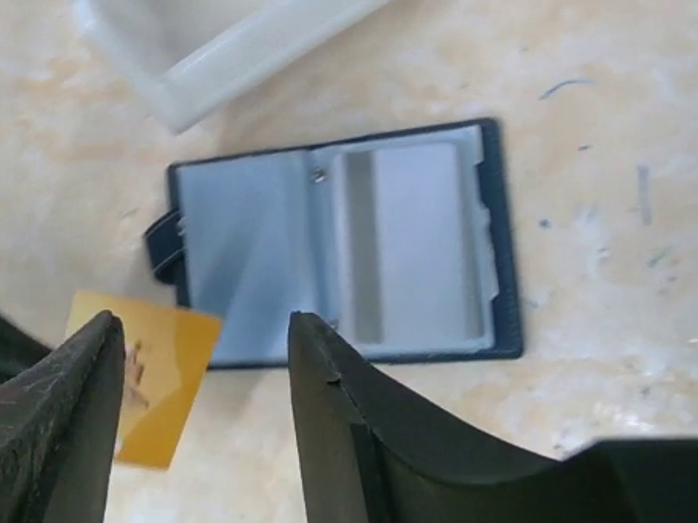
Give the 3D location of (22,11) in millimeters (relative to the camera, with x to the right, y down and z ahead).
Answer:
(-186, -143, 353)

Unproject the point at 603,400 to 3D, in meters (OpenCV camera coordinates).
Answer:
(0.102, 0.057, 0.301)

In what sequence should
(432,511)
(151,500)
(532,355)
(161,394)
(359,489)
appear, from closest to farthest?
(432,511) < (359,489) < (161,394) < (532,355) < (151,500)

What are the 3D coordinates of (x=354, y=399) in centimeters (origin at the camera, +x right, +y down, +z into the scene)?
(0.0, 1.9, 9.7)

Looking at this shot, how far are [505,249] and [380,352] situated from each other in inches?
2.73

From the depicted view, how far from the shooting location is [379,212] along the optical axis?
0.310 m

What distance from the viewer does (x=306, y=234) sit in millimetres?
313

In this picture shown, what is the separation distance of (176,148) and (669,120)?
0.219 m

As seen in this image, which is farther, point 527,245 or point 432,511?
point 527,245

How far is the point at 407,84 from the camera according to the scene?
0.315m

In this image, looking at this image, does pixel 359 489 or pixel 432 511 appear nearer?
pixel 432 511

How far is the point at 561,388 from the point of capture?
30.4 centimetres

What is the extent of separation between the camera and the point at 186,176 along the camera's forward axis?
0.317 metres

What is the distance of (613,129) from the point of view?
300mm

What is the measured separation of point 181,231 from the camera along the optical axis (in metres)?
0.317

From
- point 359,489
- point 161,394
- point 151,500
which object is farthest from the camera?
point 151,500

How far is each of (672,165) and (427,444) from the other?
0.835ft

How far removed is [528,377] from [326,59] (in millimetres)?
169

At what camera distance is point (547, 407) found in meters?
0.305

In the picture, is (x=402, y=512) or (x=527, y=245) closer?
(x=402, y=512)

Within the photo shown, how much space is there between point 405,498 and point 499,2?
28.8 centimetres

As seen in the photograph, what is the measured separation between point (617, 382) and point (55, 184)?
11.32 inches

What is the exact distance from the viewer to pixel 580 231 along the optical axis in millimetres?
302
